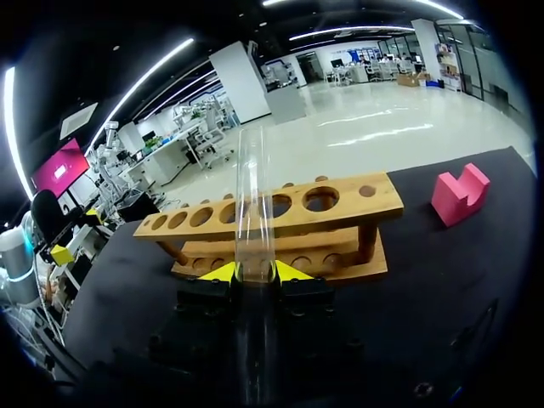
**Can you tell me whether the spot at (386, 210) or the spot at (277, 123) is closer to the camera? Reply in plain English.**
Between the spot at (277, 123) and the spot at (386, 210), the nearer to the camera turns out to be the spot at (386, 210).

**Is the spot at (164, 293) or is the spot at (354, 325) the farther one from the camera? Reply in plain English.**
For the spot at (164, 293) versus the spot at (354, 325), the deeper object is the spot at (164, 293).

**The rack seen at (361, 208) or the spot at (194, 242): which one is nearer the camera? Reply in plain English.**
Between the rack seen at (361, 208) and the spot at (194, 242), the one closer to the camera is the rack seen at (361, 208).

